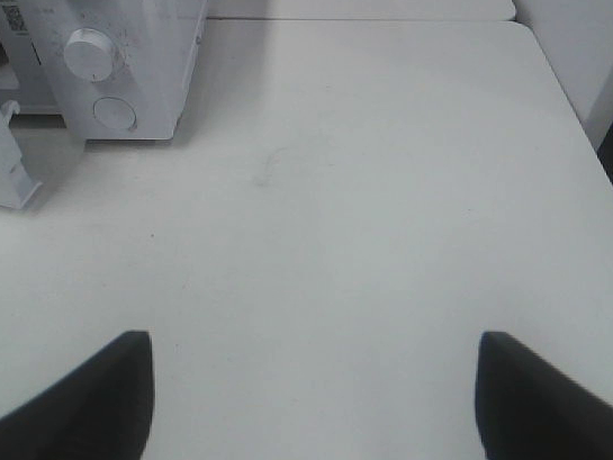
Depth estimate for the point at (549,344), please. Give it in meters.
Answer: I'd estimate 0.392 m.
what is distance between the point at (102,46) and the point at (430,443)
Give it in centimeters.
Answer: Close to 36.4 cm.
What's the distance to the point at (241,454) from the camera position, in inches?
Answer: The point at (241,454) sits about 13.5 in away.
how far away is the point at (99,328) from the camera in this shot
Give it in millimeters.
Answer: Estimated at 403 mm.
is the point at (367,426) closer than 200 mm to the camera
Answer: Nope
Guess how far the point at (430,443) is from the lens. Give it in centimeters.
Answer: Looks like 34.6 cm.
